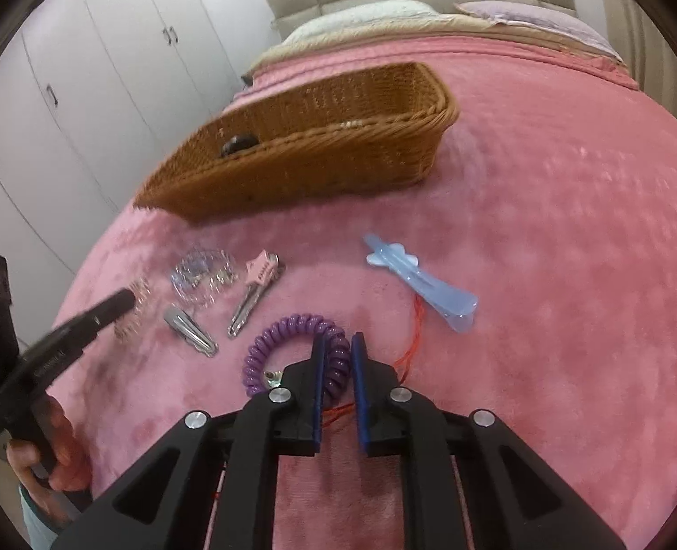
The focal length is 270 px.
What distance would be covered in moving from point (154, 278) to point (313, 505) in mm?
225

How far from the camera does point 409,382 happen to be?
0.343 feet

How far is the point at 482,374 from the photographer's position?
0.096 meters

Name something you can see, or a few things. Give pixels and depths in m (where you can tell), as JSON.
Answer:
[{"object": "purple coil band", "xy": [290, 331]}, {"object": "silver hair clip", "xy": [190, 331], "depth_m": 0.152}]

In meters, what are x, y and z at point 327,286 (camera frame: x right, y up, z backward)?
(-0.006, -0.006, -0.148)

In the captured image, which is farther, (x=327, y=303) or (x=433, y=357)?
(x=327, y=303)

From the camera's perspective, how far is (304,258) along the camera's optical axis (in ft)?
0.543

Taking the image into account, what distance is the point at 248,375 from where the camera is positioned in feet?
0.405

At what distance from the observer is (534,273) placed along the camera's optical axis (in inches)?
4.50

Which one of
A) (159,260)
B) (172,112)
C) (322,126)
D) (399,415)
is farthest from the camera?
(172,112)

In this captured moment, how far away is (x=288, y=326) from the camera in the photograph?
13.3cm

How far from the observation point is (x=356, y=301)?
0.448 ft

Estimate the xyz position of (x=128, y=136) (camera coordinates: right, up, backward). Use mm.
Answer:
(-988, 654, -866)

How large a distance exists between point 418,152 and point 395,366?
12.1 cm

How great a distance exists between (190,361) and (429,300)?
14.0 cm

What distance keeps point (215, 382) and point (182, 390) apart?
27 mm

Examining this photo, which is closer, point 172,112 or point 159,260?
point 159,260

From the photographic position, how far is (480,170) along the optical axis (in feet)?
0.570
